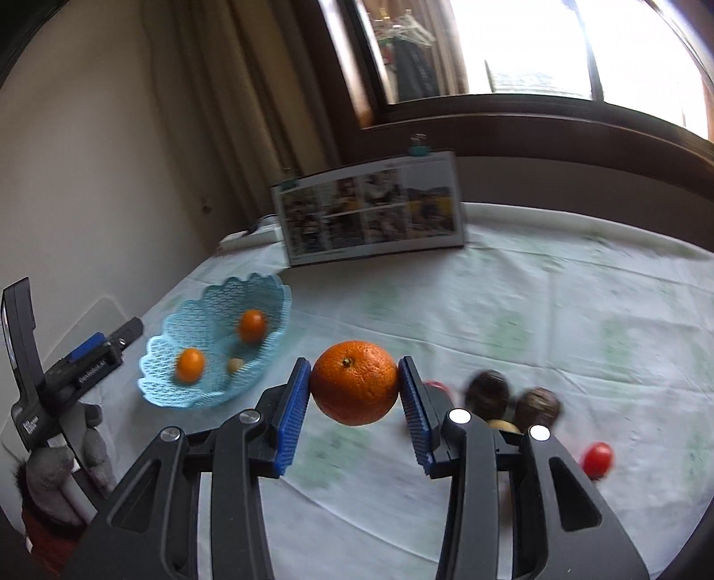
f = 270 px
Estimate the photo calendar's real width, not how big it looks in the image. In cm, please. A rough figure will do. Return JSON.
Answer:
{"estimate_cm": 14}
Determine the distance from the light blue lattice basket near [214, 295] to the photo calendar near [370, 210]. In cm, please. A rough figure will do. Return JSON.
Answer:
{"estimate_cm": 26}
Looking at this photo, what's the depth of the photo calendar in cm? A rough figure will do. Return JSON.
Answer:
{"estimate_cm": 39}
